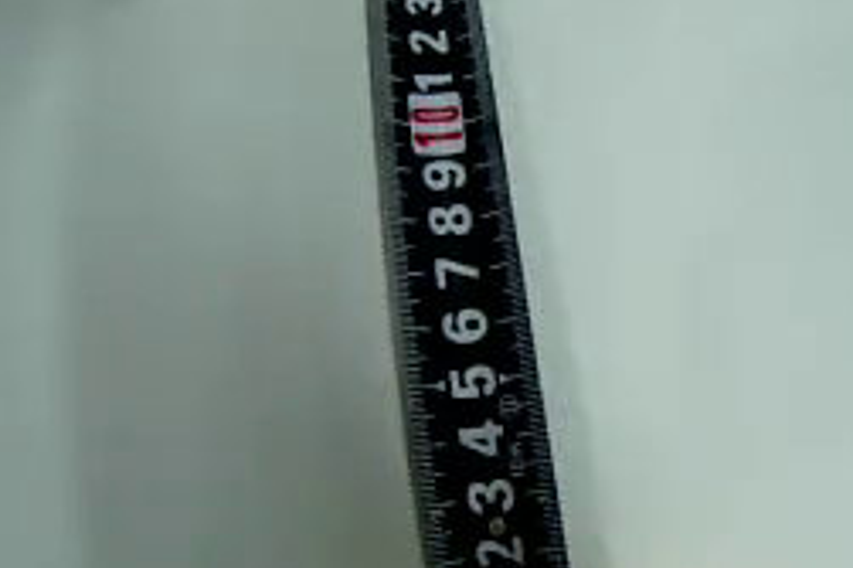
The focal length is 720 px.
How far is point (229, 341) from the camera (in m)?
0.140
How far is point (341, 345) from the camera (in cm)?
13.9
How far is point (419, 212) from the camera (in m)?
0.126
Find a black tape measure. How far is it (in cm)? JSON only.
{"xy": [474, 416], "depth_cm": 11.7}
